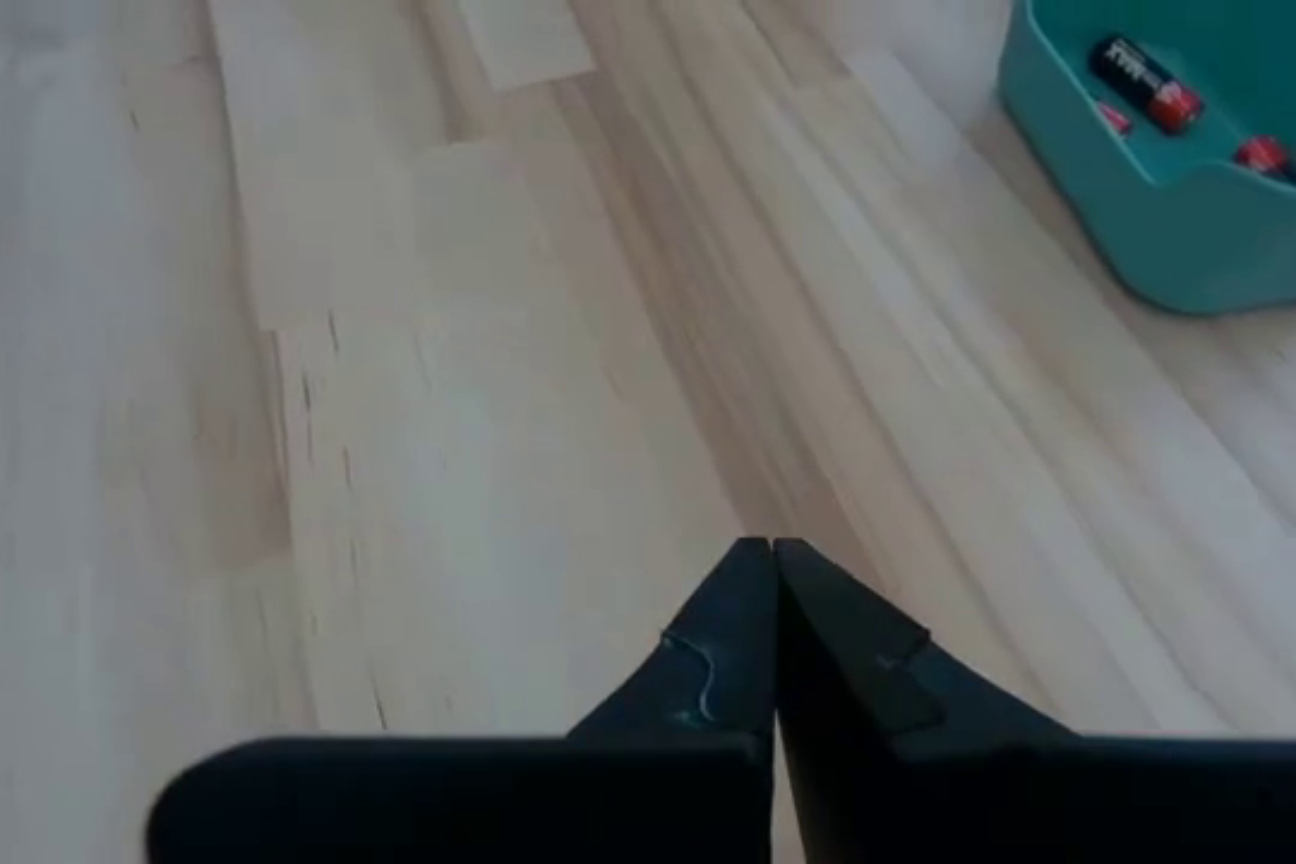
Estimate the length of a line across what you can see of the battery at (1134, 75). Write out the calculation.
Actual size ~ 4.6 cm
Opposite edges: (1096, 44), (1191, 122)
Apparent size = sqrt((1191 - 1096)**2 + (122 - 44)**2) = 123 px
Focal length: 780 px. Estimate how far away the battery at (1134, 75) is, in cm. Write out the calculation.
Distance from the camera = focal length * actual size / apparent size = 780 * 4.6 / 123 = 29.2 cm
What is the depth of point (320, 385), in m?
0.22
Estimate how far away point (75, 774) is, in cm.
16.9
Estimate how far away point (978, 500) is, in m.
0.22
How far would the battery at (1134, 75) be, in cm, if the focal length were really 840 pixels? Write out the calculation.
Distance from the camera = focal length * actual size / apparent size = 840 * 4.6 / 123 = 31.4 cm
